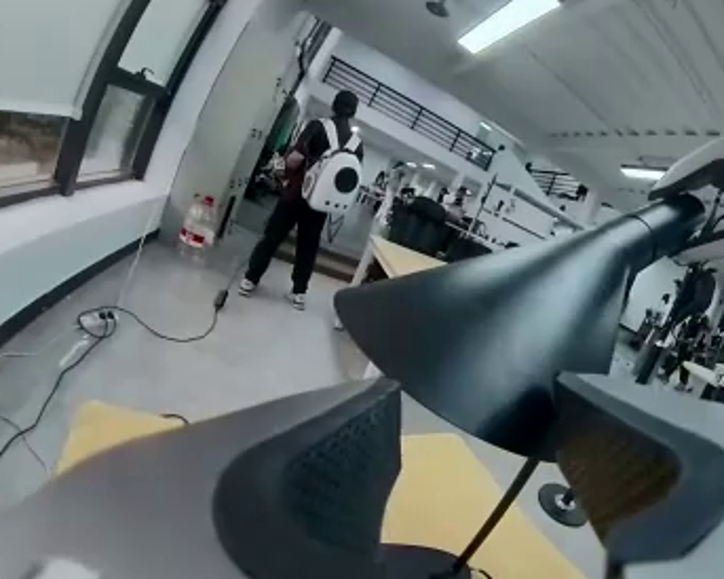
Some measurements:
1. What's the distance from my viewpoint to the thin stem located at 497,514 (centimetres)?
I'd say 28.0 cm.
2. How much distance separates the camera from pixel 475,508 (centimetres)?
Close to 44.6 cm.
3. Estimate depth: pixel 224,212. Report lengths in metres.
It's 2.759 m away.
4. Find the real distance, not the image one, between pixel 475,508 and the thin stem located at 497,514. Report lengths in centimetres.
They're about 20.5 cm apart.
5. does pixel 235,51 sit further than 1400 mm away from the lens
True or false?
true
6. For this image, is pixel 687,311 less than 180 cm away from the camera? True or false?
true
